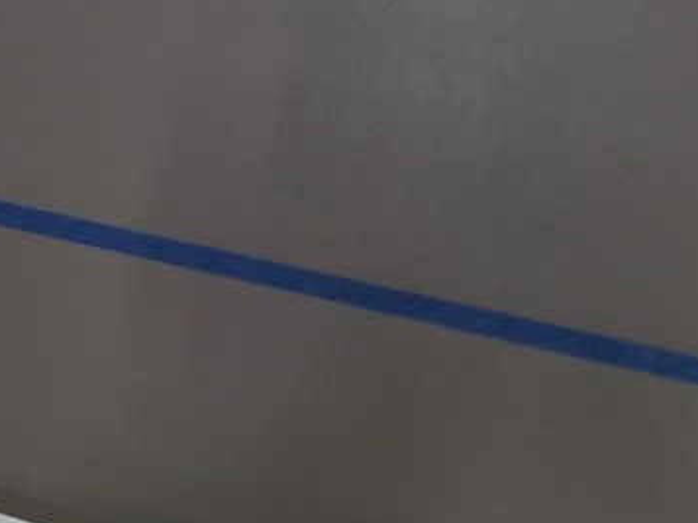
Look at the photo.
In this image, is pixel (475, 46) over 77 cm away from the camera?

no

need distance pixel (177, 506) to pixel (475, 46)

22.3 cm

How far away does pixel (177, 506) sit from the point where this was shot?

34.5 cm

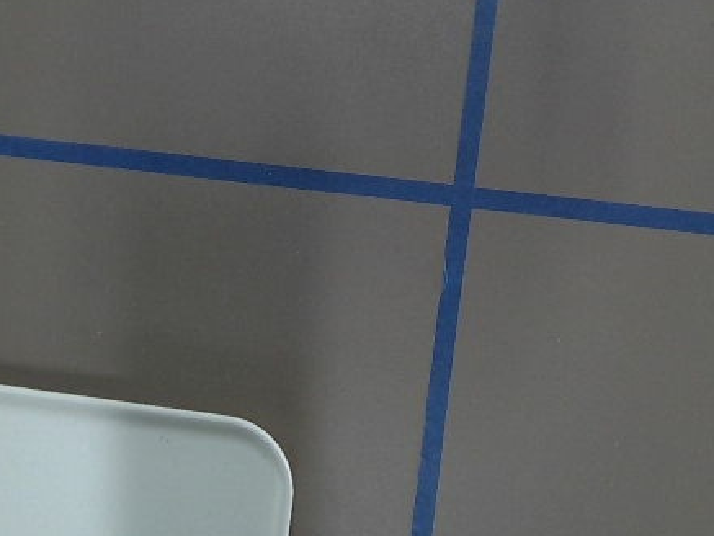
In this image, is pixel (515, 424) over 80 cm away from the camera?

no

need distance pixel (247, 255) to pixel (623, 499)

21.5 cm

How far away does pixel (350, 5) sit from the point where this was shot?

36.5 cm

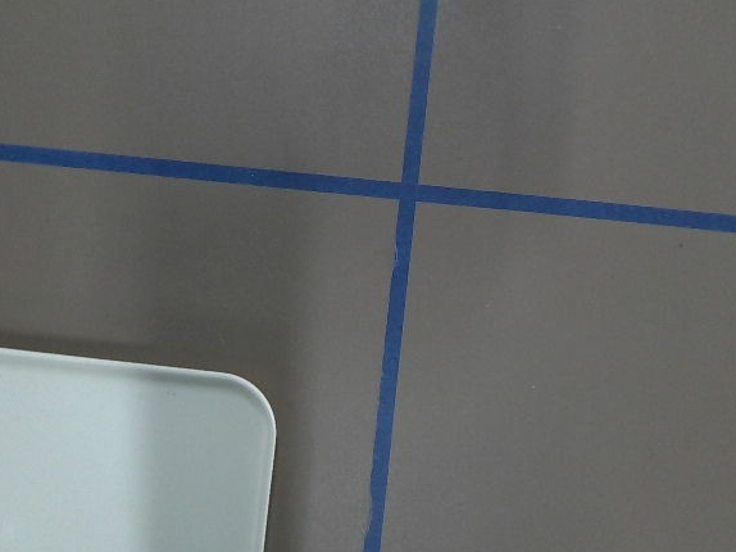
In this image, is pixel (627, 172) over 80 cm away from the camera?

no

need distance pixel (576, 405) to pixel (26, 78)

38.0 cm

How far away does pixel (576, 405) sit from the point where this was shot?

35.5 cm

